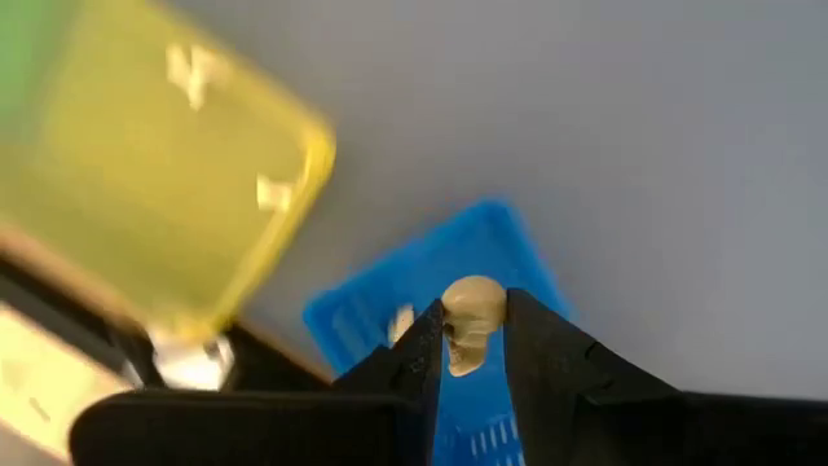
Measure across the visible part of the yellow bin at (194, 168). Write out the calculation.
Actual size ≈ 15.7 cm
Edge pixels: (52, 279), (199, 30)
Apparent size = √((199 − 52)² + (279 − 30)²) = 289 px
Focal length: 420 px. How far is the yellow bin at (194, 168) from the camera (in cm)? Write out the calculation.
Depth = focal length × actual size / apparent size = 420 × 15.7 / 289 = 22.8 cm
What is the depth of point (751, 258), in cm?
23.3
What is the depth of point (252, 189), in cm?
25.0
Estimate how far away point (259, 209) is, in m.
0.25
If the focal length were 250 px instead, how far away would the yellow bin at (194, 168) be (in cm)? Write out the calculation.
Depth = focal length × actual size / apparent size = 250 × 15.7 / 289 = 13.6 cm
